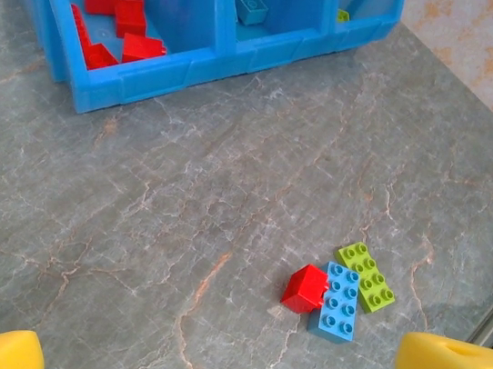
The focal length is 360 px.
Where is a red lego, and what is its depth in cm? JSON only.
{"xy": [303, 288], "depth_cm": 28.9}
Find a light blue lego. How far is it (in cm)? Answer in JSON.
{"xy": [339, 301], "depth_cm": 30.6}
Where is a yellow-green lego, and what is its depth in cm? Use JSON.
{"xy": [366, 276], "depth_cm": 33.8}
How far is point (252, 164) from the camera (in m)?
0.37
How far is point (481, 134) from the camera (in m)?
0.53
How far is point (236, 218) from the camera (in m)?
0.34
